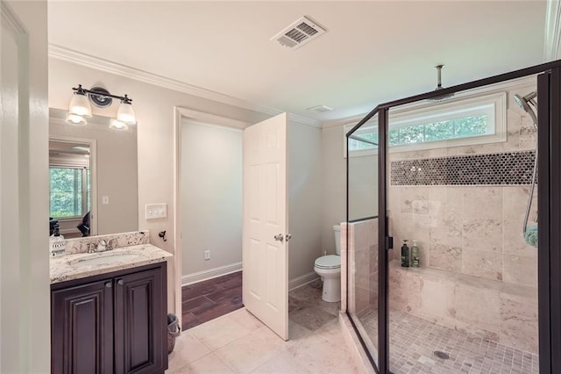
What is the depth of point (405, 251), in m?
2.834
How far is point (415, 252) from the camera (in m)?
2.838
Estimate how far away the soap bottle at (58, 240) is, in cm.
185.4
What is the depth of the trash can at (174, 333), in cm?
215.4
